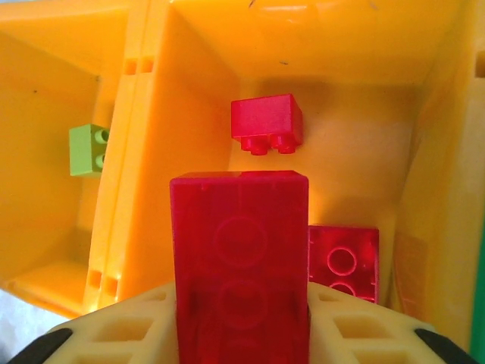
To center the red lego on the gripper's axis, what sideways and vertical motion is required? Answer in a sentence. Jog 0.2 cm left and 2.6 cm up.
